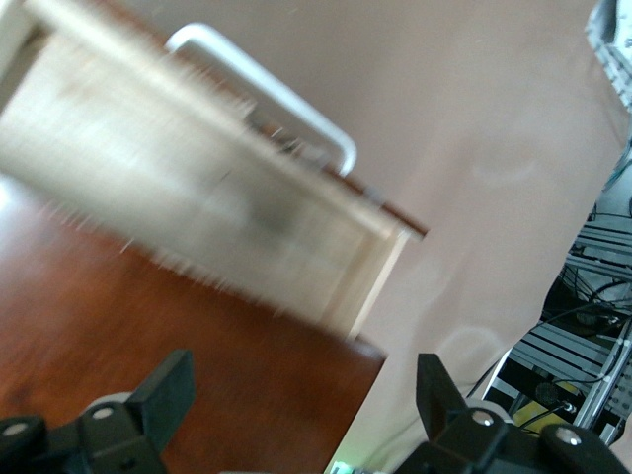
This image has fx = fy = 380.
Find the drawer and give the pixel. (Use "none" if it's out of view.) (198,197)
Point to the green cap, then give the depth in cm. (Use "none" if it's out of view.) none
